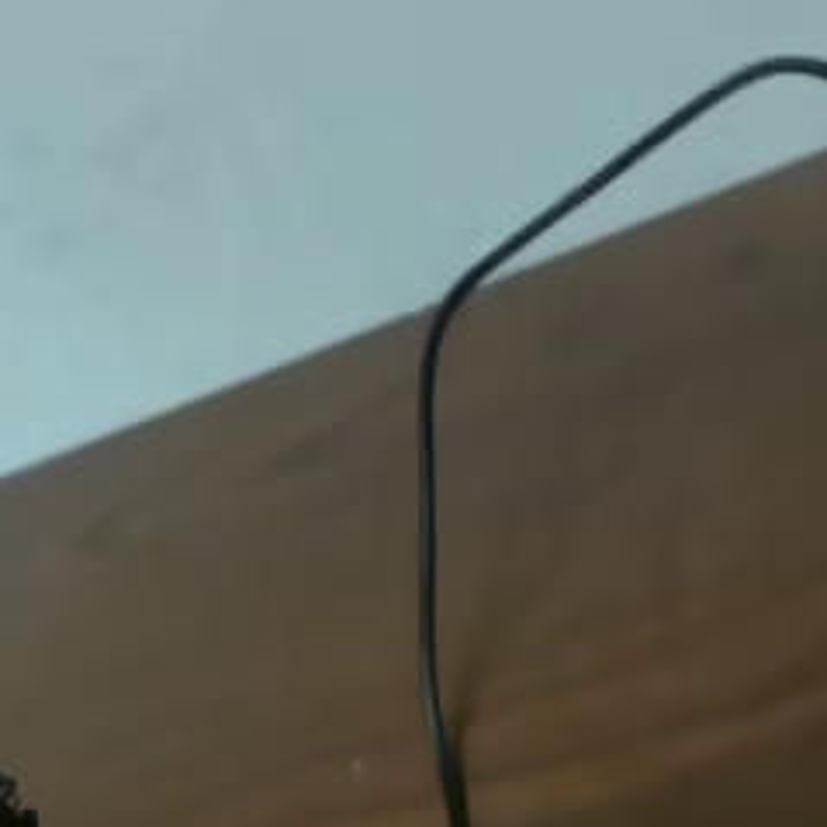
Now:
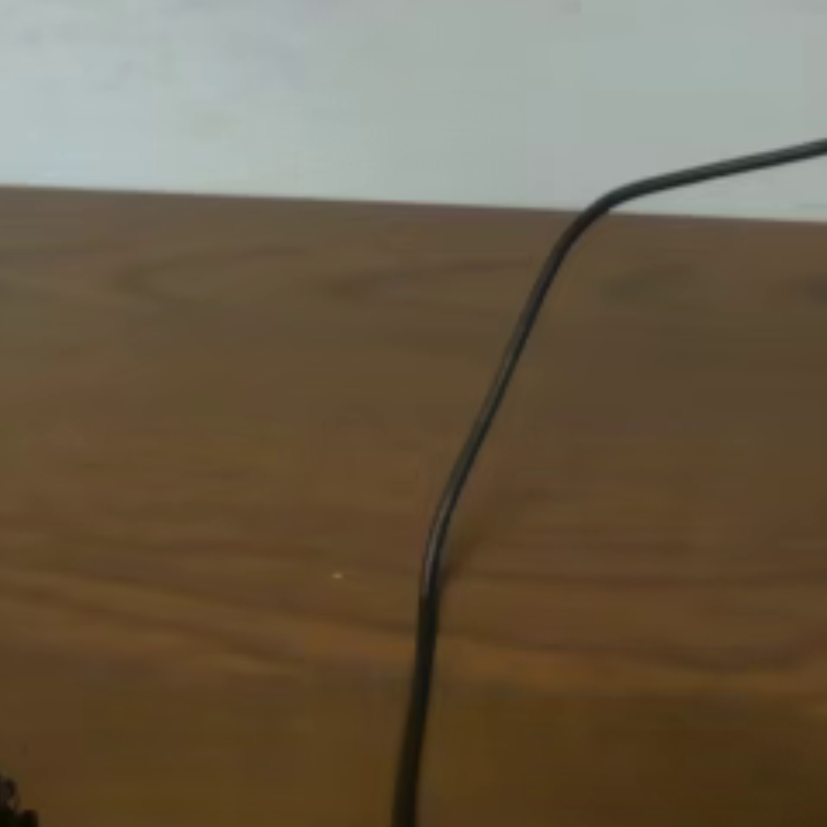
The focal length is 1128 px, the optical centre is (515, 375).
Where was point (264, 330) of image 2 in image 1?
[230, 533]
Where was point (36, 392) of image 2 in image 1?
[36, 690]
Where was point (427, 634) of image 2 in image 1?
[455, 796]
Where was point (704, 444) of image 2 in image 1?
[670, 473]
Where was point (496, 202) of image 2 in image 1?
[412, 305]
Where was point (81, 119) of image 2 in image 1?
[3, 399]
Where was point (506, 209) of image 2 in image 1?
[423, 308]
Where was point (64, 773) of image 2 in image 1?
out of view
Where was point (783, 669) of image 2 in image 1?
[812, 684]
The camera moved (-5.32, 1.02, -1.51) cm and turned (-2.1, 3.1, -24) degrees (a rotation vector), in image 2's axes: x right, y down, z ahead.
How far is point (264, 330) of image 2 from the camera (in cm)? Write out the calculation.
In image 1: (230, 533)
Lens distortion: small
Without the rotation = (230, 533) rotated by (2.1, -3.1, 24) degrees = (135, 351)
Parallax in x = 135 − 264 = -129 px
Pixels from centre = 135 − 515 = -380 px
Depth = (focal length × move right − pixels from centre × move ahead) / parallax = (1128 × (-5.32) − (-380) × (-1.51)) / (-129) = (-6000.96 − 573.8) / (-129) = -6574.76 / (-129) = 51.0 cm
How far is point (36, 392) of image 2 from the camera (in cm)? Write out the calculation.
In image 1: (36, 690)
Lens distortion: small
Without the rotation = (36, 690) rotated by (2.1, -3.1, 24) degrees = (-114, 417)
Parallax in x = -114 − 36 = -150 px
Pixels from centre = -114 − 515 = -629 px
Depth = (focal length × move right − pixels from centre × move ahead) / parallax = (1128 × (-5.32) − (-629) × (-1.51)) / (-150) = (-6000.96 − 949.79) / (-150) = -6950.75 / (-150) = 46.3 cm
